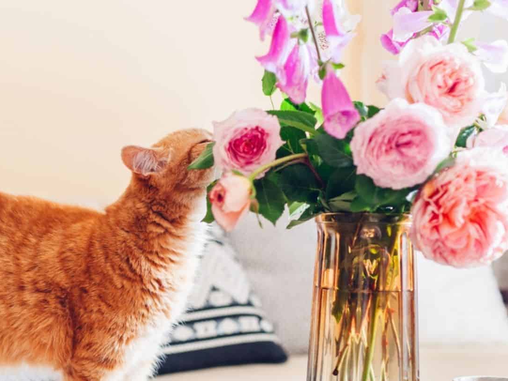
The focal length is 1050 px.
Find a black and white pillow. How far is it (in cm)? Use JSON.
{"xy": [220, 317], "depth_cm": 157.1}
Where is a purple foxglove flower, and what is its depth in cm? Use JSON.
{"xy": [337, 106], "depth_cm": 82.8}
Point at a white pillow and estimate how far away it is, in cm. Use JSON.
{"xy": [293, 287], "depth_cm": 167.4}
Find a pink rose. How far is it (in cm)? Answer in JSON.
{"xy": [469, 211], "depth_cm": 82.7}
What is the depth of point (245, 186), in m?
0.835
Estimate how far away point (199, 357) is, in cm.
155.9
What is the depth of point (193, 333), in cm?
155.6
